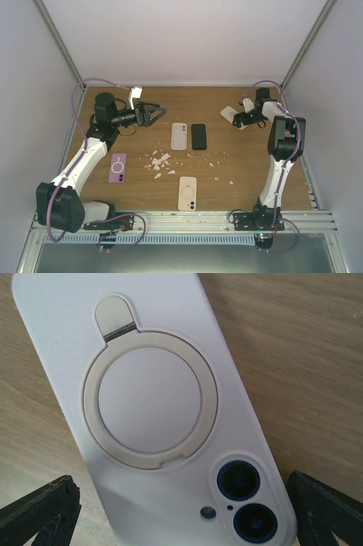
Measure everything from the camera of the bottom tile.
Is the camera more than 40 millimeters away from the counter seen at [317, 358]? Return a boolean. true
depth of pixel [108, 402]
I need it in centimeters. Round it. 9 centimeters
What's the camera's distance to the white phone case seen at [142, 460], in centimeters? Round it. 9 centimeters
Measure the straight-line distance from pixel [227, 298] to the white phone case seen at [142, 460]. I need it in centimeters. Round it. 8 centimeters
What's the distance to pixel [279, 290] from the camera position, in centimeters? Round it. 9 centimeters
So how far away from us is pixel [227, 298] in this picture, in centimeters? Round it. 10 centimeters
